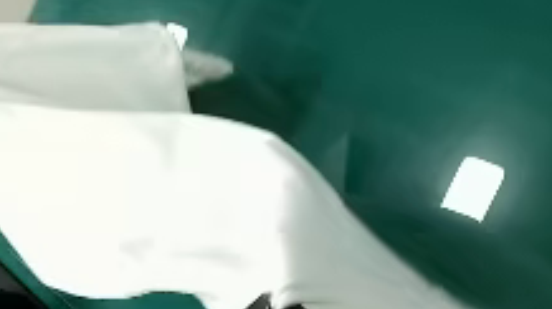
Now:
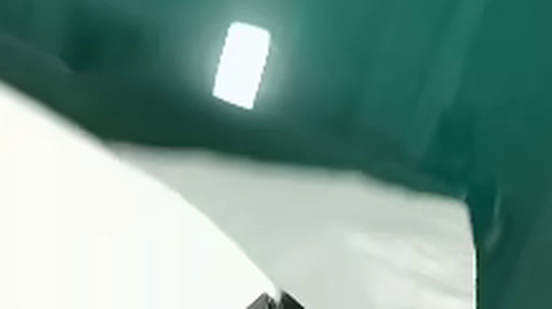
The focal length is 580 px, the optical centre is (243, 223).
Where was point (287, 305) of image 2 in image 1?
on the gripper
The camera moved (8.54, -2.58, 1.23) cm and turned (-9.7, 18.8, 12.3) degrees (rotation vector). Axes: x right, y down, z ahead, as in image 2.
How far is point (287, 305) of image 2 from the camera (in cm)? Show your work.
Match in image 1: it moves with the camera, so can't triangulate
Depth ≈ 15.7 cm
